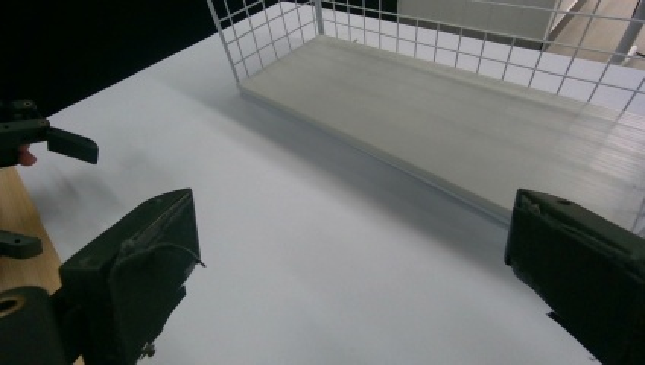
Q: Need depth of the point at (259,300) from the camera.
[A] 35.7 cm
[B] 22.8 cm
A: B
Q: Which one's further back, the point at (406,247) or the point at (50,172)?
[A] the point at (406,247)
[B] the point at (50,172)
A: B
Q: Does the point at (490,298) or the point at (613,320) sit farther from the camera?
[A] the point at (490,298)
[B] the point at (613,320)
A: A
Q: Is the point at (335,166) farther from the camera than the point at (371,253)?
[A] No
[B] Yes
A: B
